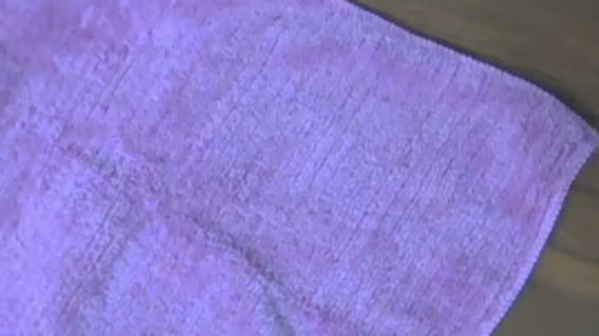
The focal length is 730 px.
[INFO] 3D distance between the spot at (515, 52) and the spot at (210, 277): 18.5 cm
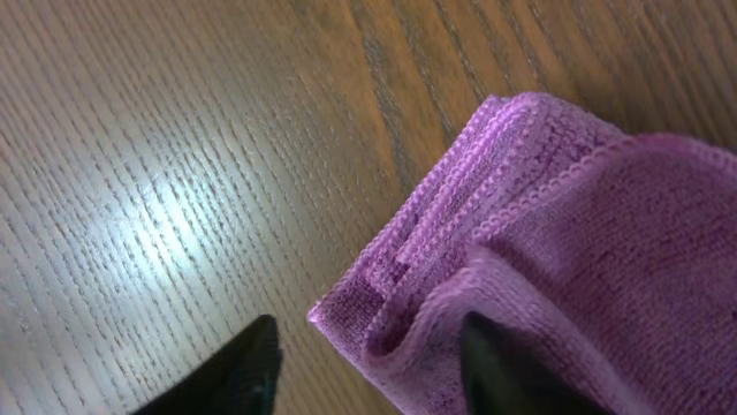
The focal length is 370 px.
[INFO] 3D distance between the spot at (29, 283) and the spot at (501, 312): 15.9 cm
